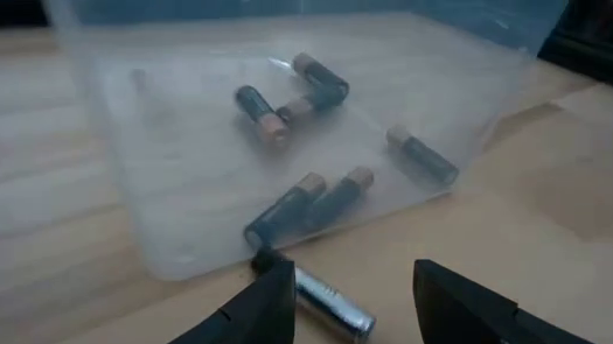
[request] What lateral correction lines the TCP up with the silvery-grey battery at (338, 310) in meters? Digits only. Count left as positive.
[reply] 0.003
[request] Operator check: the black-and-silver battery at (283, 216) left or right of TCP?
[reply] left
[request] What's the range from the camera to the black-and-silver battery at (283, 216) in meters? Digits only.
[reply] 0.140
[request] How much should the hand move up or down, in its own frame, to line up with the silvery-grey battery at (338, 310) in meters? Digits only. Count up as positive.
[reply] -0.013
